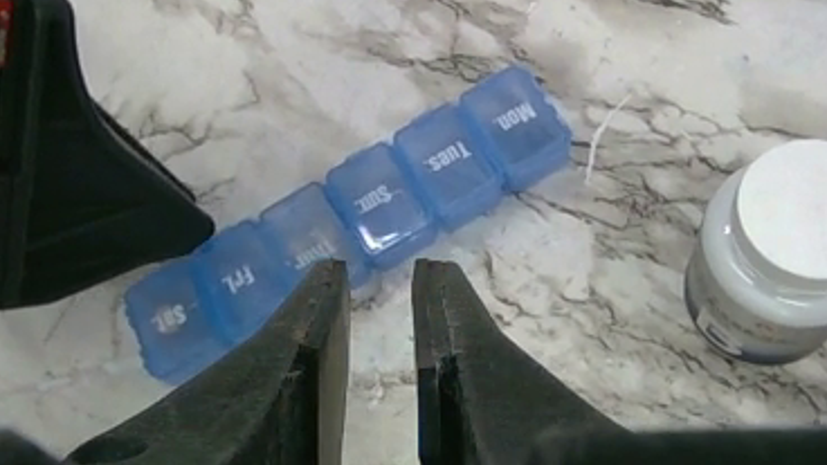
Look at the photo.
[request] From the wrist camera, does the white cap show up left or right of the gripper?
[reply] Right.
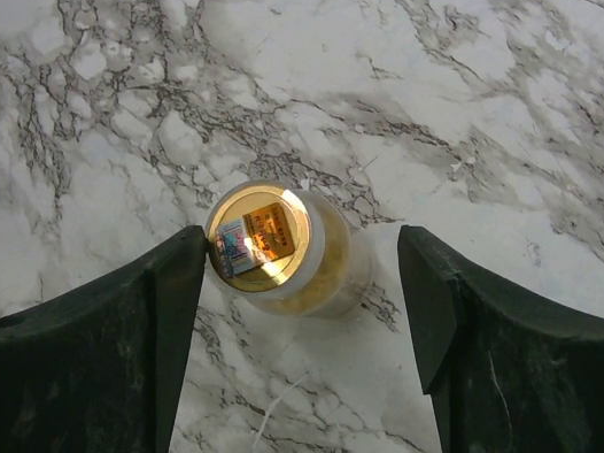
[request] From the wrist camera, does the gold lid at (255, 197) show up left or right of the gripper?
[reply] Left.
